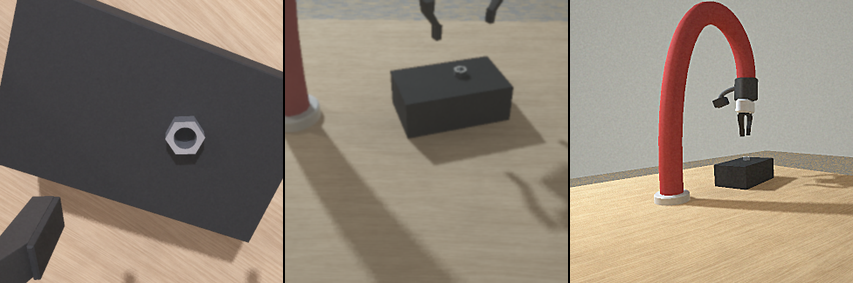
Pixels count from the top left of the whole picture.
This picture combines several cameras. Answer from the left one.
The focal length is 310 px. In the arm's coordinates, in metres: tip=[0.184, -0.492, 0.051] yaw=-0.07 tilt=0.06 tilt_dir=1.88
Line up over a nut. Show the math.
Nut: pixel (185, 145)
Going straight down, the gripper lands at: (190, 132)
Error right in the picture ≈ -0.004 m
Error up in the picture ≈ -0.006 m
Picture right, in the arm's axes = (cos(yaw), sin(yaw)) = (cos(-0.07), sin(-0.07)) = (0.998, -0.070)
Picture up, in the arm's axes = (-sin(yaw), cos(yaw)) = (0.070, 0.998)
Move = error right × picture right + error up × picture up = -0.004 × (0.998, -0.070) + (-0.006) × (0.070, 0.998) = (-0.004, -0.006) m
Target = tip + move = (0.184, -0.492) + (-0.004, -0.006) = (0.180, -0.498) m
Distance to move = √((-0.004)² + (-0.006)²) = 0.007 m
Lined up to begin with (within 0.02 m)? 0.007 < 0.02, so yes
